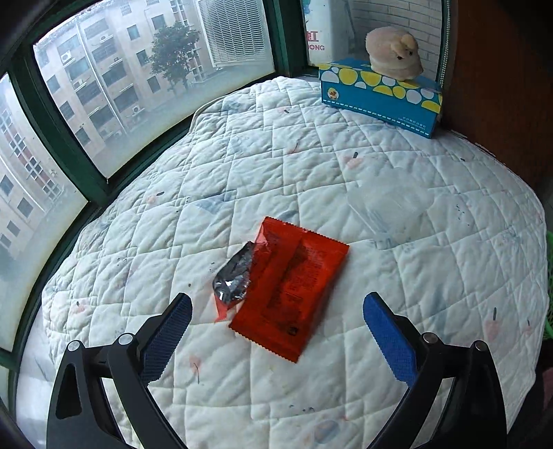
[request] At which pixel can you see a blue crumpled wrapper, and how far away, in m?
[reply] This image doesn't seem to have a blue crumpled wrapper in it.
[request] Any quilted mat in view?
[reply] Yes
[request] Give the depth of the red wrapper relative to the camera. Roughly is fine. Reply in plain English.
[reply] Along the camera's viewing axis, the red wrapper is 0.18 m out.
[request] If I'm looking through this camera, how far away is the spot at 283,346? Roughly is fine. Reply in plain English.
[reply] Along the camera's viewing axis, the spot at 283,346 is 0.16 m out.
